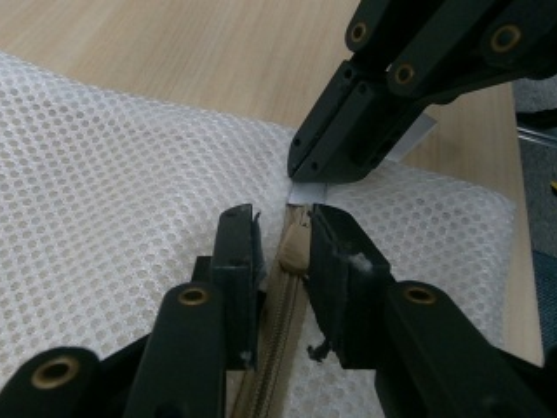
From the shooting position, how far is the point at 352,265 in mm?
69

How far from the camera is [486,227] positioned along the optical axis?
13.1 centimetres

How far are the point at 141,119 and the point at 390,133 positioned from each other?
88mm

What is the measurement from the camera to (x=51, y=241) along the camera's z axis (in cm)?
11.1

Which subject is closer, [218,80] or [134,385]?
[134,385]

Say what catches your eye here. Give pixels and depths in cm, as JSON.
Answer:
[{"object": "zipper slider", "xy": [293, 251], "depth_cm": 11.6}]

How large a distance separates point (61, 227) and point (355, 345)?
3.72 inches

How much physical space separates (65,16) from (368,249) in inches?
6.91

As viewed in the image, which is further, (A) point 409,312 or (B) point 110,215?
(B) point 110,215

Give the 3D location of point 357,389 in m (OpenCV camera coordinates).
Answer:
(0.021, 0.048, 0.102)

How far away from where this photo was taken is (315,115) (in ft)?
0.38

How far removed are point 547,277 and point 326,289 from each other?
172mm

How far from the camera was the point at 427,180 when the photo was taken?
0.447 ft

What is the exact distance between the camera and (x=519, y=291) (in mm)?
136

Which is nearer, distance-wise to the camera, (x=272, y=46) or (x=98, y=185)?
(x=98, y=185)

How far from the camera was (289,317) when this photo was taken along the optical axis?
0.11m

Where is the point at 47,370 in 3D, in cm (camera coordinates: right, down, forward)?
(-3.5, 2.4, 5.5)

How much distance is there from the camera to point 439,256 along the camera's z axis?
0.413 feet
